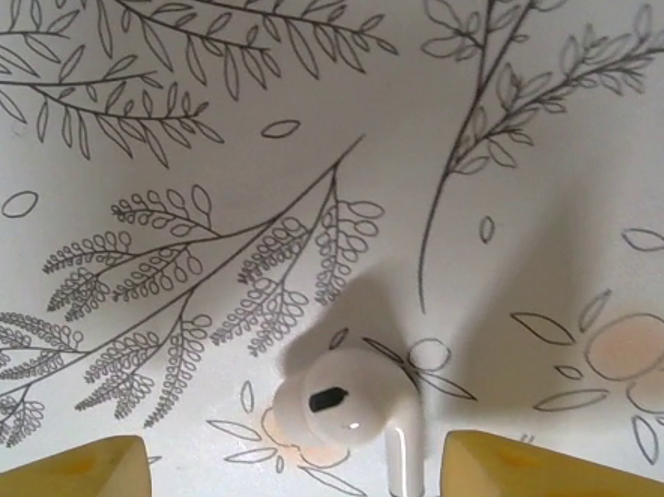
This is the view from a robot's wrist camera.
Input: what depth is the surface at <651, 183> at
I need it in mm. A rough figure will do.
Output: 83
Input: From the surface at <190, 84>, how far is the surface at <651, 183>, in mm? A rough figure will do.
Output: 66
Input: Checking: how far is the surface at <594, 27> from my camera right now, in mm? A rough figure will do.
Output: 76
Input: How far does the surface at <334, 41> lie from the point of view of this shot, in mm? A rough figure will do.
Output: 80
